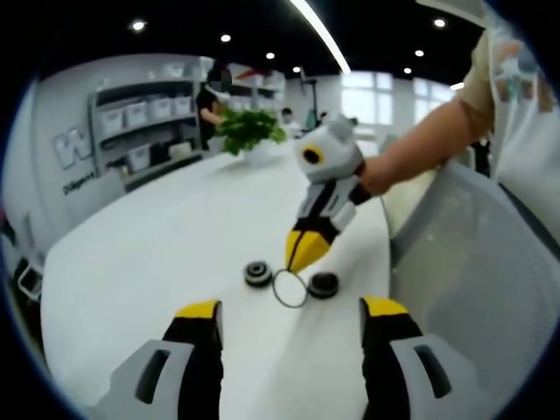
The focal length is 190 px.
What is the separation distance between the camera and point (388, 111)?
3739 mm

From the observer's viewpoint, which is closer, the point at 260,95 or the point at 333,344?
the point at 333,344

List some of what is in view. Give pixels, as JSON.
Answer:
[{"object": "ring", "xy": [289, 290]}]

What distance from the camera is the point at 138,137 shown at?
1.747m

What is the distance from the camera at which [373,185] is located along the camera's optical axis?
24.0 centimetres

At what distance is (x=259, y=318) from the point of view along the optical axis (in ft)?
0.683

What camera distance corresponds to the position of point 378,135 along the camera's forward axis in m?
4.123

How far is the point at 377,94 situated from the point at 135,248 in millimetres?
5339

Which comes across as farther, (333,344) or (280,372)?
(333,344)

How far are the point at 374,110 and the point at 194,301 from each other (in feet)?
17.080

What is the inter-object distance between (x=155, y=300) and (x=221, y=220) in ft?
0.827

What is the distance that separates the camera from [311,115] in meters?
1.883

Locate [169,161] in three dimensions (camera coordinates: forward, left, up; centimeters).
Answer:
(186.5, 143.1, 65.4)

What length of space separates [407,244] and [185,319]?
342mm

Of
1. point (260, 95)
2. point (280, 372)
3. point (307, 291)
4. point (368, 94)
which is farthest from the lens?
point (368, 94)

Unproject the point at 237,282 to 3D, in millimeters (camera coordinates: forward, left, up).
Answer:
(263, 75, -101)

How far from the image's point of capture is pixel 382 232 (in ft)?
1.135

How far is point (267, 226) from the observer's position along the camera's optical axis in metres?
0.397
